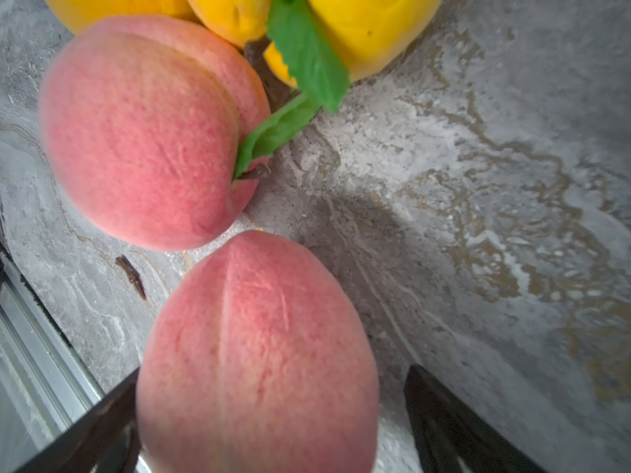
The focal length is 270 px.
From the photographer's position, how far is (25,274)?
0.644ft

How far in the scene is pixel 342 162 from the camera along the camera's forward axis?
0.377 feet

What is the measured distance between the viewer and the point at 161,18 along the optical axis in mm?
76

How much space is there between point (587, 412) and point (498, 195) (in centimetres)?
6.8

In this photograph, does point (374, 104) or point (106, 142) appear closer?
point (106, 142)

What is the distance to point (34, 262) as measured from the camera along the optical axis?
191mm

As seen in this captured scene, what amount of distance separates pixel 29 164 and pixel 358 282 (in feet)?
0.912

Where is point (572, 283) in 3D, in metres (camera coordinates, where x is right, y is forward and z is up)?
(0.080, 0.096, -0.014)

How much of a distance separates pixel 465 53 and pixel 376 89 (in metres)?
0.031

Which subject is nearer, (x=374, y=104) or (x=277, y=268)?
(x=277, y=268)

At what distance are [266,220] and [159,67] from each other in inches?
2.85

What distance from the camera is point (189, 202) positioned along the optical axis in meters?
0.074

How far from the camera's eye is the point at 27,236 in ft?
0.636

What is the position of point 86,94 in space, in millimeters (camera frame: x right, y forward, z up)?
(-59, 61, 34)

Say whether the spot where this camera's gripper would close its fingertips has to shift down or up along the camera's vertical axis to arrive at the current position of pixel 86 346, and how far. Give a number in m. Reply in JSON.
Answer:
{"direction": "down", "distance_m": 0.025}

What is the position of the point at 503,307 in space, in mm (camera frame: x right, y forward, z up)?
(63, 101, -23)

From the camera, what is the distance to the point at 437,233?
0.106 m

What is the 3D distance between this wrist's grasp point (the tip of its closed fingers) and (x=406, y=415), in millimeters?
52

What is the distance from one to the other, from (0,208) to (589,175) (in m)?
0.392

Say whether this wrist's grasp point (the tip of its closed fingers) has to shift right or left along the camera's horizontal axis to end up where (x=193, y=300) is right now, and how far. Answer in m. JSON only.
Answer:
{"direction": "left", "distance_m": 0.022}

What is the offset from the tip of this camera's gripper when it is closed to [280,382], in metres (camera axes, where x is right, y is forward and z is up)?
(0.004, -0.033, 0.017)

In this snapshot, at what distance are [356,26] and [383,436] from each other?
5.29 inches

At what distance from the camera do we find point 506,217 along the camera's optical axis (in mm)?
100

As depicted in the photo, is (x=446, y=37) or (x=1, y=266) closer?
(x=446, y=37)

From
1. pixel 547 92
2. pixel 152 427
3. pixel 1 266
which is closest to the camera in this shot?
pixel 152 427

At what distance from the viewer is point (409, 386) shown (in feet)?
0.332

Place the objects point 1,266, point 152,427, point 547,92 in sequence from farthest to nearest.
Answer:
point 1,266
point 547,92
point 152,427
